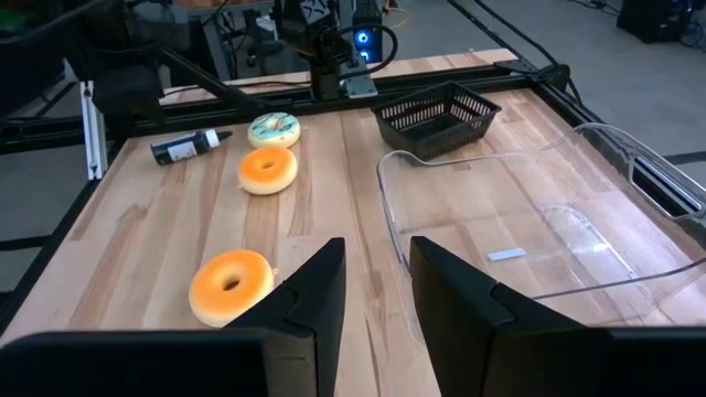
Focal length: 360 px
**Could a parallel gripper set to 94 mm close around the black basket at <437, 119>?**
nope

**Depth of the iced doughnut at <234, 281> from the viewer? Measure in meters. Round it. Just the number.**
0.36

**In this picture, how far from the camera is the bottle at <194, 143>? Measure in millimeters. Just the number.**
547

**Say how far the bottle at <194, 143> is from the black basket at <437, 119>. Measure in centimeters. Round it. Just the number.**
38

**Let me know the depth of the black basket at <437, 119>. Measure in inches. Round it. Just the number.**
23

